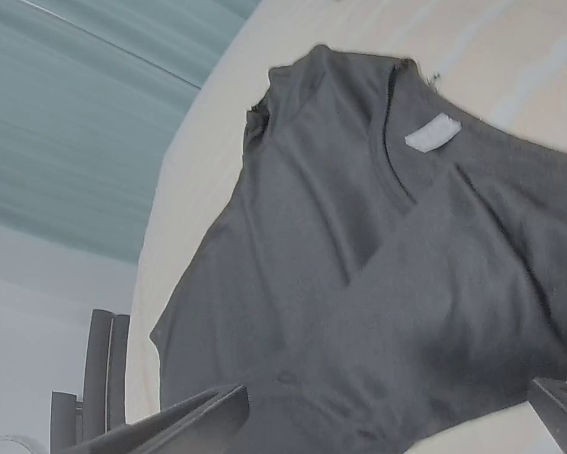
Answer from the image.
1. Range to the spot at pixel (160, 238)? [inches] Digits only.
36.1
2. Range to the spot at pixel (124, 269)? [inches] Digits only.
100.1
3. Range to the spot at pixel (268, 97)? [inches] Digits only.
17.3
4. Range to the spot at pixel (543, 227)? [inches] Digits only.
3.9
